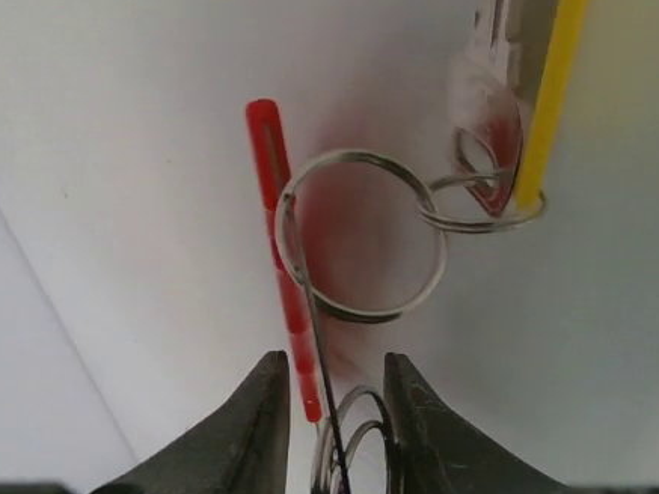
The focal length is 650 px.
Tell me the distance from the viewpoint to the surface at column 107, row 79. Measure in mm. A rough figure will do.
about 209 mm

nearer the camera? the surface at column 266, row 39 or the surface at column 522, row 98
the surface at column 522, row 98

Judging from the image, how far is the surface at column 442, row 259 from the surface at column 273, row 326, in mm? A rough figure will do.
about 98 mm

Can you tell me whether the surface at column 442, row 259 or the surface at column 588, row 294 is closer to the camera?
the surface at column 588, row 294

Please give distance of the surface at column 266, row 39 from the surface at column 447, row 342. Measure in mm. A rough figure will do.
about 76 mm

The surface at column 273, row 326 is how far from the camera, in mm? A rough figure will do.
about 216 mm

What's the distance between the surface at column 107, row 79 and the surface at column 588, row 294, in mm? A rough figure will do.
about 164 mm

How far away from the viewer does the surface at column 447, row 342 sit, in mm? A rough figure will do.
about 145 mm

